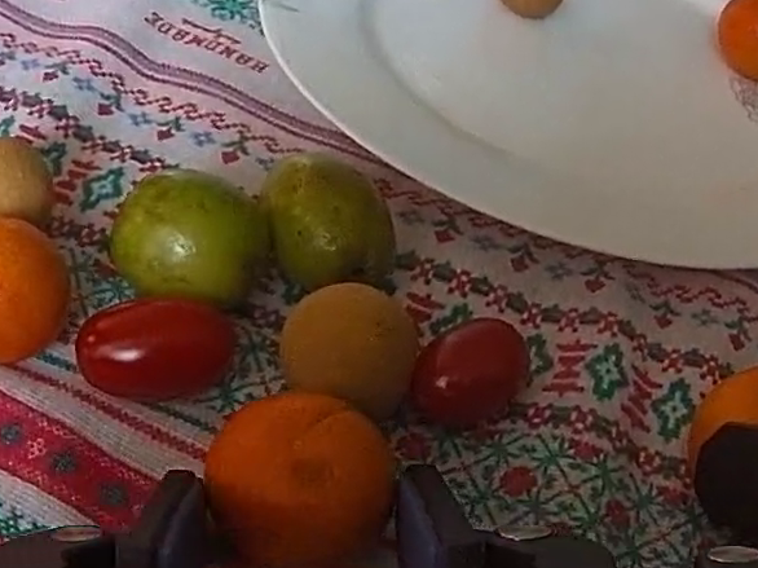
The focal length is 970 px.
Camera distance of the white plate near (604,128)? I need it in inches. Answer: I'd estimate 10.1 in.
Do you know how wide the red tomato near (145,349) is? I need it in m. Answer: About 0.019 m across.
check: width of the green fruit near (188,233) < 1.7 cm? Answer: No
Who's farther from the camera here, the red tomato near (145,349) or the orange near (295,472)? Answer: The red tomato, it's more distant.
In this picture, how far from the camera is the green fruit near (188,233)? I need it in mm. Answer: I'd estimate 189 mm.
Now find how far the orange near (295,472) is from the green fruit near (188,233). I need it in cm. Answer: 6.2 cm
